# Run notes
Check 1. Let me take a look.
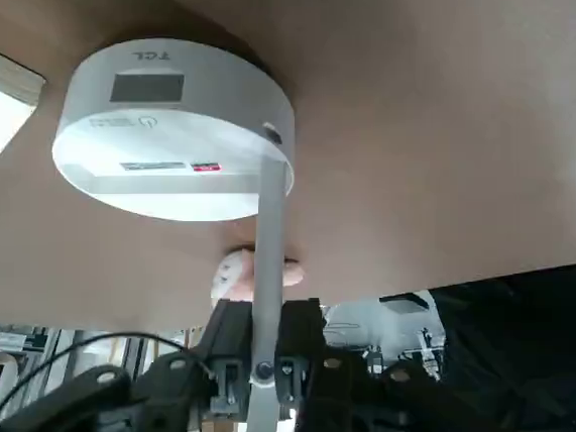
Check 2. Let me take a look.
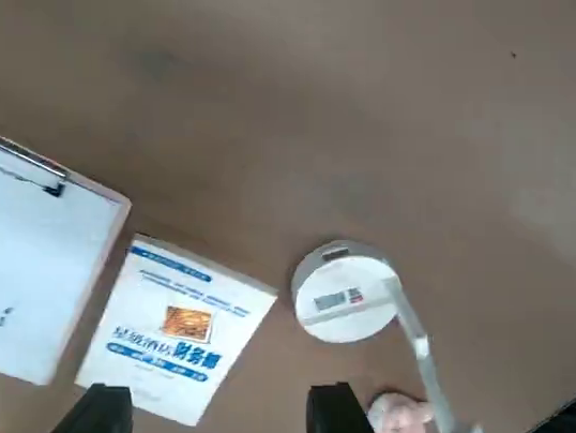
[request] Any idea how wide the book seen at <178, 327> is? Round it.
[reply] About 0.17 meters.
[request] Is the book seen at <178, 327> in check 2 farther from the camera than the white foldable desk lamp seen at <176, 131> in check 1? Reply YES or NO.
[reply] YES.
